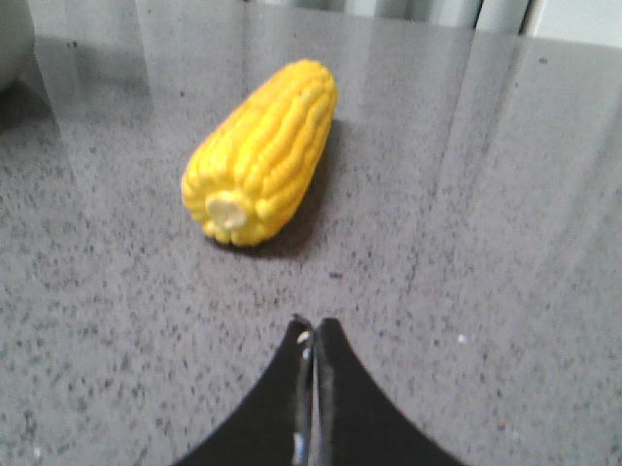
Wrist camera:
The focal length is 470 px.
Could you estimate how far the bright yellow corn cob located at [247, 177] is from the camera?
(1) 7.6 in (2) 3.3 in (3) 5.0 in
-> 1
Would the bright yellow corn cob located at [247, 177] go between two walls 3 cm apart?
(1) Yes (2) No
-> 2
